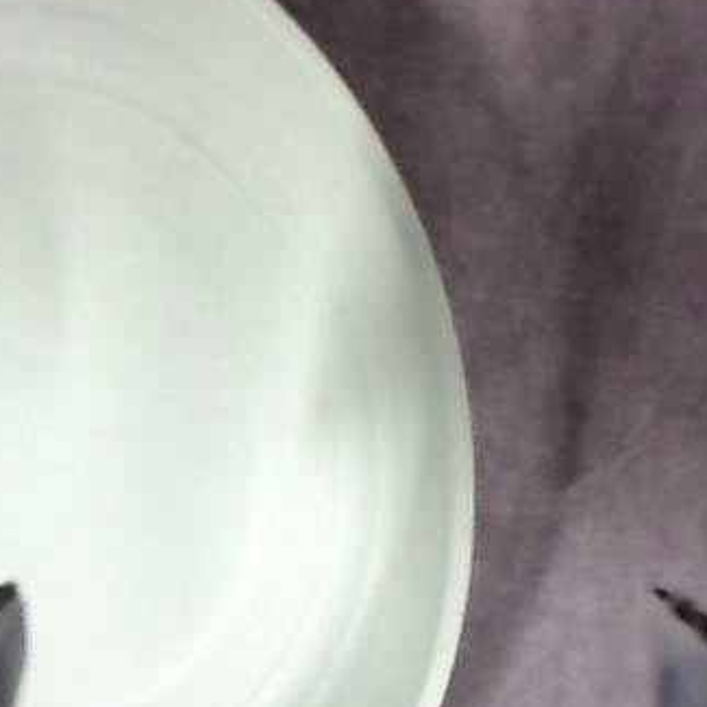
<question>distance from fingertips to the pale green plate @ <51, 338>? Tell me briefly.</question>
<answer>Distance is 9.4 centimeters.</answer>
